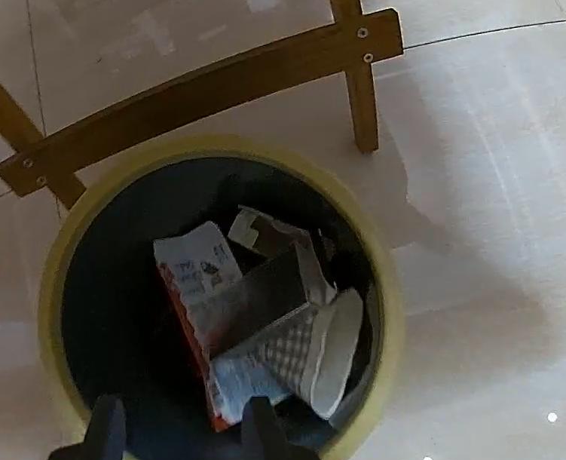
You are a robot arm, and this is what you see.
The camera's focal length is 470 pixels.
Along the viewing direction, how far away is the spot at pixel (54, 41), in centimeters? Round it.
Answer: It's about 60cm away.
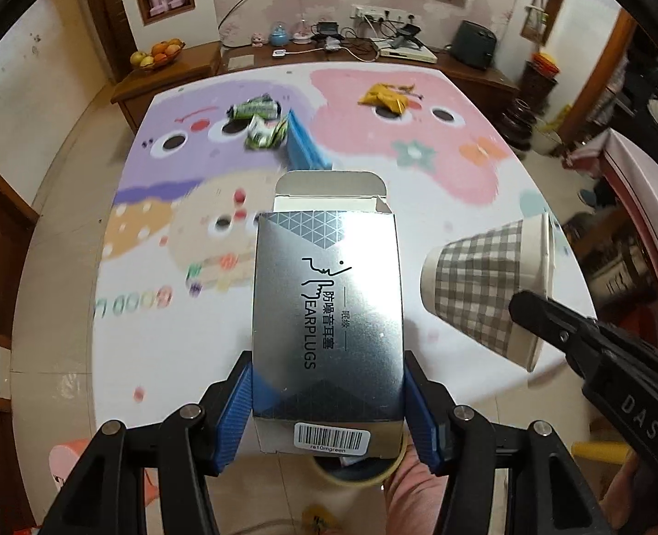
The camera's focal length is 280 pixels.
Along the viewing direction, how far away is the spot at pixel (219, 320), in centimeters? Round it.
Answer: It's about 25cm away.
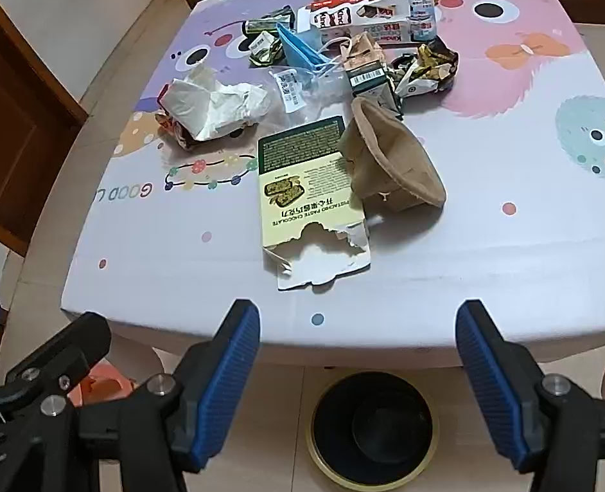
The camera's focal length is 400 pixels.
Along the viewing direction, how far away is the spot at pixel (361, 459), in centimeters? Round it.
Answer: It's about 77cm away.
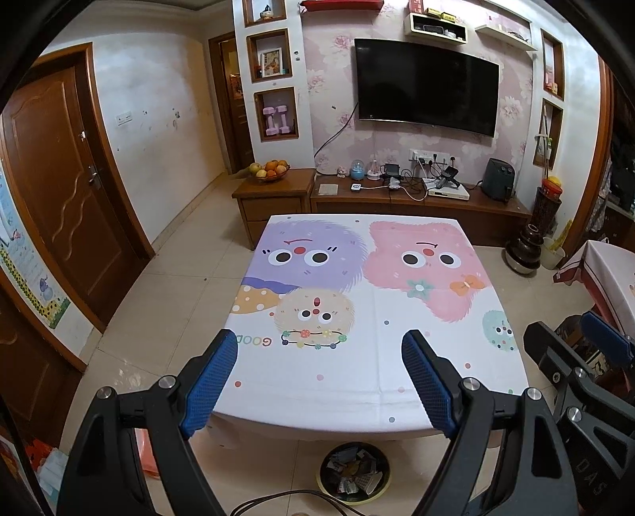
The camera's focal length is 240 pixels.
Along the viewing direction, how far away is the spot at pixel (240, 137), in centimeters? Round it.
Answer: It's about 288cm away.
